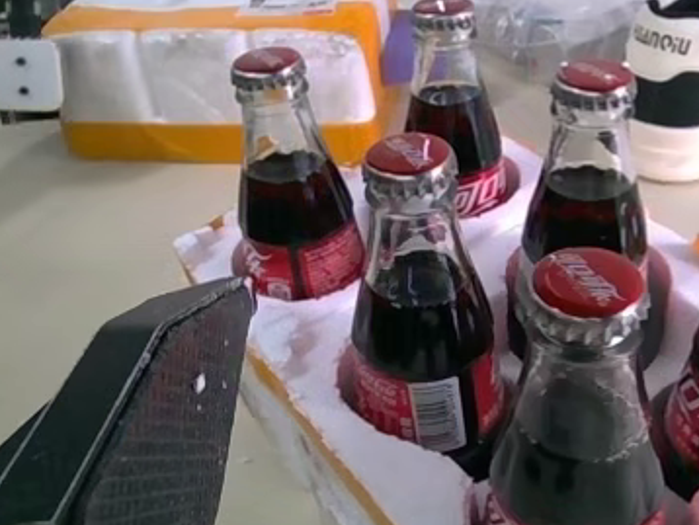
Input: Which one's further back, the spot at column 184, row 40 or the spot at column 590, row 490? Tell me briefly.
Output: The spot at column 184, row 40, it's more distant.
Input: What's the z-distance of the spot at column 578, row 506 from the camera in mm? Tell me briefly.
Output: Depth: 185 millimeters.
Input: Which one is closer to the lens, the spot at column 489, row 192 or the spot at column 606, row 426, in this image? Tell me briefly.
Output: The spot at column 606, row 426 is closest.
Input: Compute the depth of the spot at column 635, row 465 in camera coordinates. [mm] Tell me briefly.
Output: About 185 millimeters from the camera.
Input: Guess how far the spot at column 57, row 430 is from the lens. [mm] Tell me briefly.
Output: 66 millimeters.
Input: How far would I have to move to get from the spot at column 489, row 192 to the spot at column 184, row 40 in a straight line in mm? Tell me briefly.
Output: Straight line: 293 millimeters.
